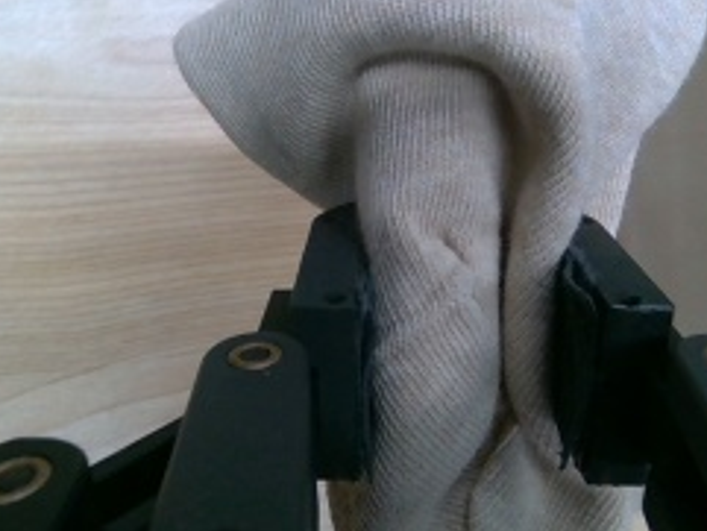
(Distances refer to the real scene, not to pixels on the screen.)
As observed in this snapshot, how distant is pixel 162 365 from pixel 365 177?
132mm

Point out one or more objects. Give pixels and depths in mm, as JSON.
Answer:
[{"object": "sock", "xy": [453, 262], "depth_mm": 89}]

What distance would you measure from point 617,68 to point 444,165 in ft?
0.10

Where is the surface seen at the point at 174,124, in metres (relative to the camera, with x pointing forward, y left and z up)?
(0.190, 0.053, 0.042)

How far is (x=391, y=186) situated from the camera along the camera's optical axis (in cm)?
8.9

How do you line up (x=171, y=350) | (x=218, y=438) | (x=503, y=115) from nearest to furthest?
(x=218, y=438), (x=503, y=115), (x=171, y=350)

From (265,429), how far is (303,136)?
4.7 centimetres

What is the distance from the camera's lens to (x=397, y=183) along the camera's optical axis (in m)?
0.09

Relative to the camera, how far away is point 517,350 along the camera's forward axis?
92mm

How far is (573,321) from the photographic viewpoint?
8.5 centimetres

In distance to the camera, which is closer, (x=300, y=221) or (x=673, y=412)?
(x=673, y=412)

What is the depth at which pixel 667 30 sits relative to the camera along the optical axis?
0.293ft

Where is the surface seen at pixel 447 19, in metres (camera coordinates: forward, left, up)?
(0.080, -0.012, 0.031)

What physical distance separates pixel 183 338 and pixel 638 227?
15.0 cm

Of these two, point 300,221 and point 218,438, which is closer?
point 218,438

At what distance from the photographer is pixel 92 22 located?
182 mm

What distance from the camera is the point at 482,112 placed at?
86 mm

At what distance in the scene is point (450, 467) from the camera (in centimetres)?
9.2
